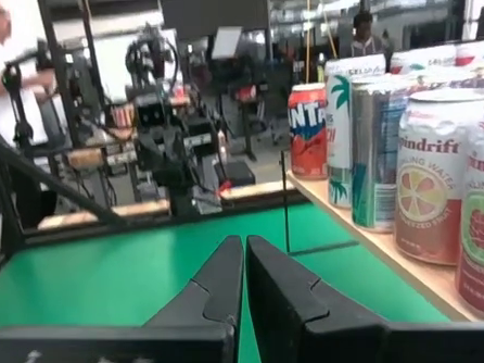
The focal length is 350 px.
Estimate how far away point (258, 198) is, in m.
0.839
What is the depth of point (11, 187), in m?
0.740
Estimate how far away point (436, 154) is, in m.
0.241
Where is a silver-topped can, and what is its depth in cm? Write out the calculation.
Location: (381, 99)
Edges: (361, 228), (386, 82)
Span in pixels = sqrt((386 - 361)^2 + (228 - 82)^2) = 148 px
Actual span: about 13.0 cm
Distance from the camera = focal length * actual span / span in pixels = 350 * 13.0 / 148 = 30.7 cm
